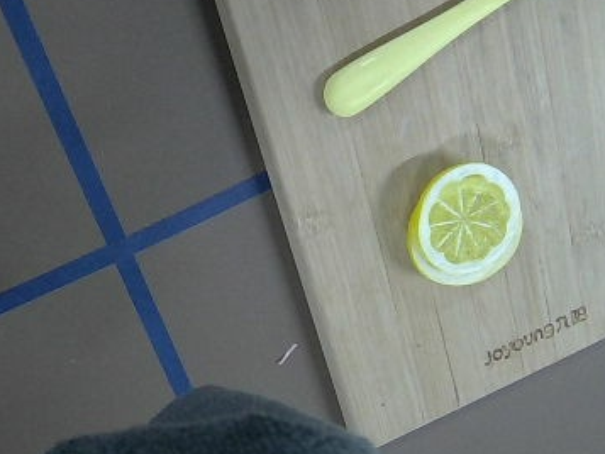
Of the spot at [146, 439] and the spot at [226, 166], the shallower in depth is the spot at [146, 439].
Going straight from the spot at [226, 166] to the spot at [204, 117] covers 2.7 centimetres.
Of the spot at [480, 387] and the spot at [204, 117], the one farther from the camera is the spot at [480, 387].
